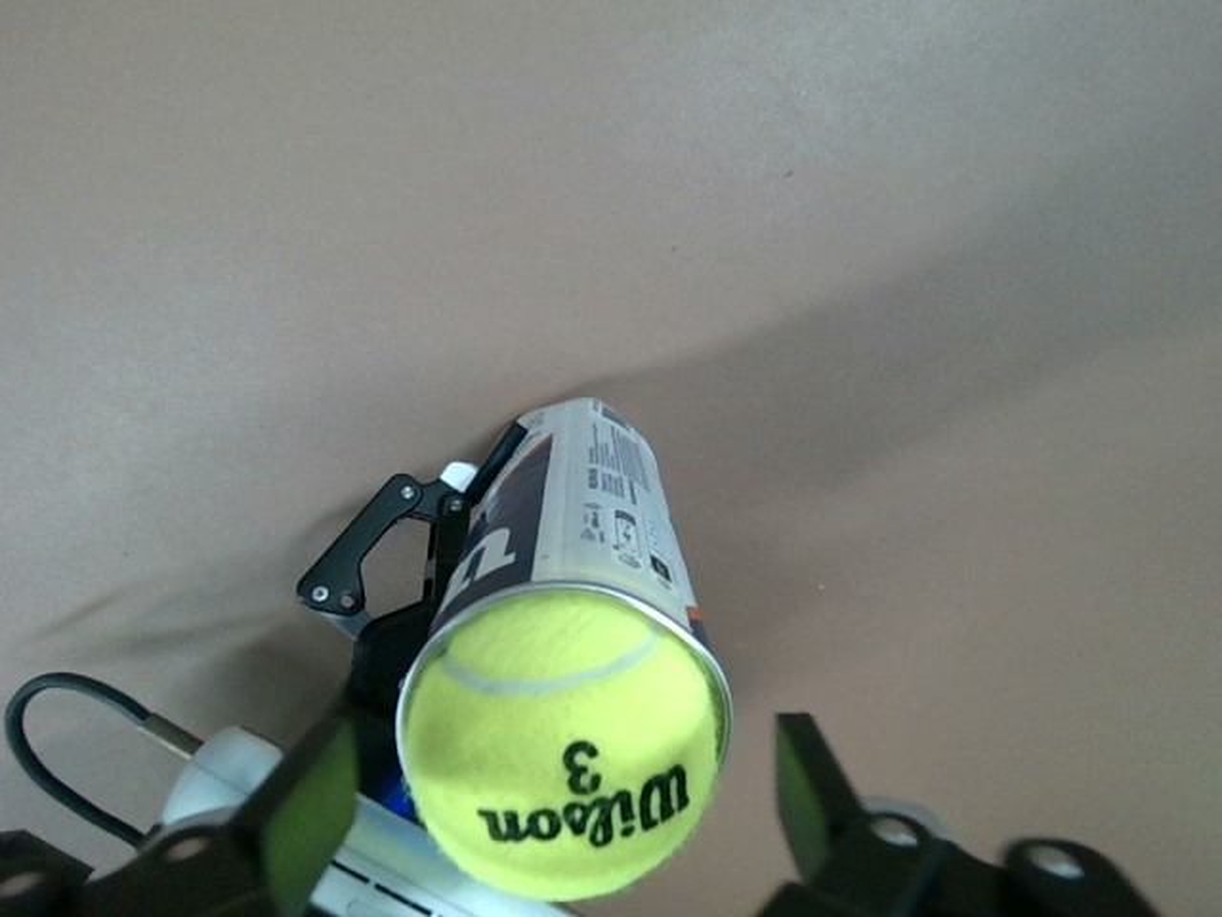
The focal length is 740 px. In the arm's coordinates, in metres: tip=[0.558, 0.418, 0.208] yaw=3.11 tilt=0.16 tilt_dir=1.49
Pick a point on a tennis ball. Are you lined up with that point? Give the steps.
Tennis ball: at (562, 721)
Going straight down, the gripper lands at: (566, 730)
Gap right in the picture ≈ 0.000 m
Gap up in the picture ≈ 0.014 m
Picture right, in the arm's axes = (cos(yaw), sin(yaw)) = (cos(3.11), sin(3.11)) = (-1.000, 0.032)
Picture up, in the arm's axes = (-sin(yaw), cos(yaw)) = (-0.032, -1.000)
Move = gap right · picture right + gap up · picture up = 0.000 · (-1.000, 0.032) + 0.014 · (-0.032, -1.000) = (0.000, -0.014) m
Goal = tip + move = (0.558, 0.418) + (0.000, -0.014) = (0.558, 0.404) m
Length of the move = √(0.000² + (-0.014)²) = 0.014 m
Lined up (within 0.02 m)? 0.014 < 0.02, so yes
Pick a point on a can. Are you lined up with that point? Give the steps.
Can: at (575, 514)
Going straight down, the gripper lands at: (566, 730)
Gap right in the picture ≈ 0.000 m
Gap up in the picture ≈ 0.035 m
Picture right, in the arm's axes = (cos(yaw), sin(yaw)) = (cos(3.11), sin(3.11)) = (-1.000, 0.032)
Picture up, in the arm's axes = (-sin(yaw), cos(yaw)) = (-0.032, -1.000)
Move = gap right · picture right + gap up · picture up = 0.000 · (-1.000, 0.032) + 0.035 · (-0.032, -1.000) = (-0.001, -0.035) m
Goal = tip + move = (0.558, 0.418) + (-0.001, -0.035) = (0.557, 0.383) m
Length of the move = √((-0.001)² + (-0.035)²) = 0.035 m
Lined up (within 0.02 m)? 0.035 ≥ 0.02, so no
